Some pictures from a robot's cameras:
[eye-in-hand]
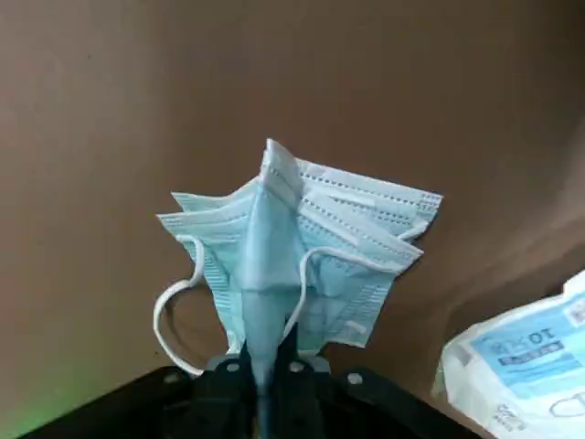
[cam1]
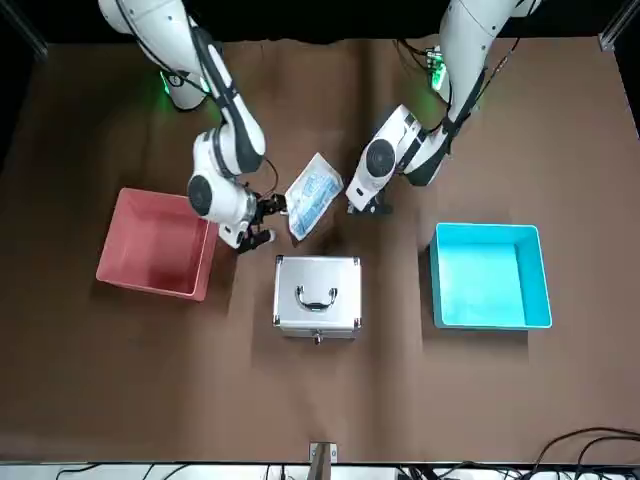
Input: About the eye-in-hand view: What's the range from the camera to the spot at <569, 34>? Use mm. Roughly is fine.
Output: 115 millimetres
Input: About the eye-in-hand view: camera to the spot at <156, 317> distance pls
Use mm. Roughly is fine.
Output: 179 millimetres
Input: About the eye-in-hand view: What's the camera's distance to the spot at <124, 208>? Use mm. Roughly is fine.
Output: 152 millimetres
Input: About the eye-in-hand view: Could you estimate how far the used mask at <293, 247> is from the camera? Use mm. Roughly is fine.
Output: 144 millimetres
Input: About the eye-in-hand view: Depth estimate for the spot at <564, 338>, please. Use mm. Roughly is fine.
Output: 154 millimetres
